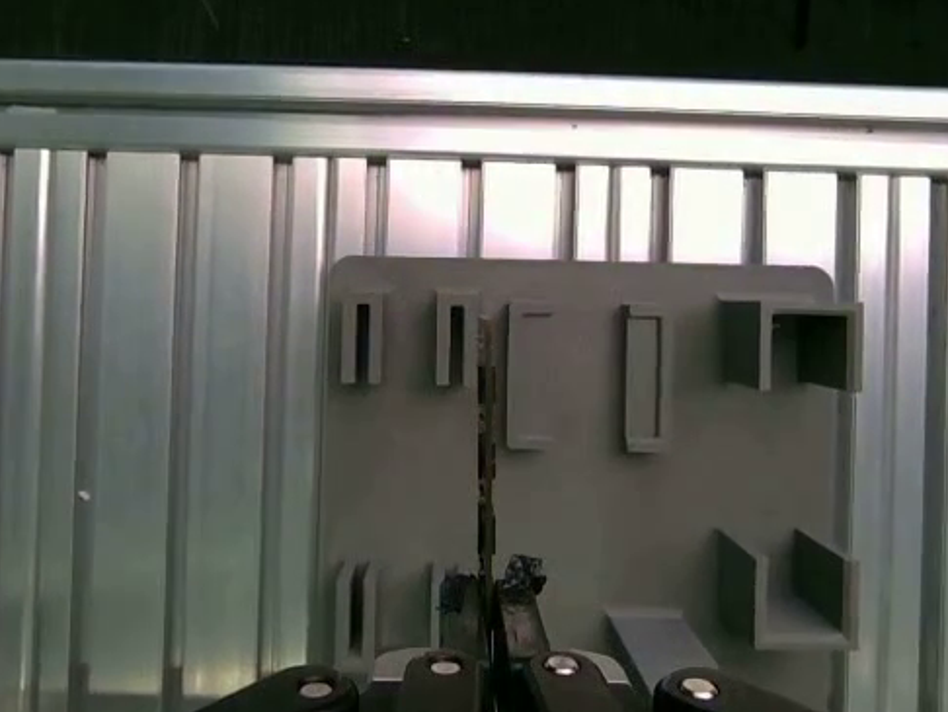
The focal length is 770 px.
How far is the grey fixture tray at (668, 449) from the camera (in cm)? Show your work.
True size ≈ 21.3 cm
Edge pixels: (320, 470), (837, 487)
Size in the image = sqrt((837 - 320)^2 + (487 - 470)^2) = 517 px
Distance from the camera = focal length * true size / size in the image = 770 * 21.3 / 517 = 31.7 cm
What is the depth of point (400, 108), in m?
0.33
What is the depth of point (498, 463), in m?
0.32
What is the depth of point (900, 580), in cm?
32.0
